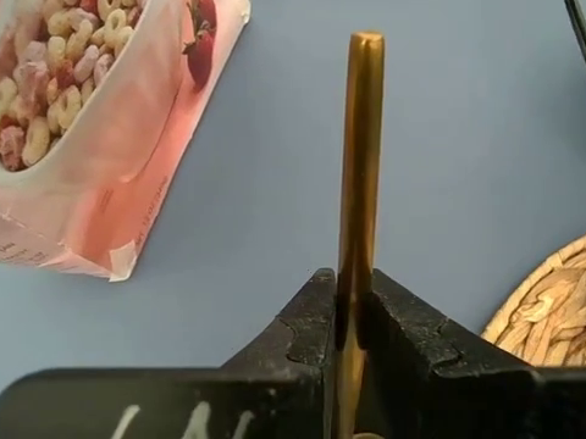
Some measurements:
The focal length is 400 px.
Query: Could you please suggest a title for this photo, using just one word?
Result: Gripping
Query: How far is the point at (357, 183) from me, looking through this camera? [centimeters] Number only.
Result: 8.5
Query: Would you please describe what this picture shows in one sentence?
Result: A black gripper holds a shiny gold-brown stick above a blue-grey surface, with pink packaging picturing ring-shaped cereal at the upper left and part of a woven item at the right.
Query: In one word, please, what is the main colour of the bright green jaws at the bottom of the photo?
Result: Black
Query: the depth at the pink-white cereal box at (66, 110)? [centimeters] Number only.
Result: 13.3
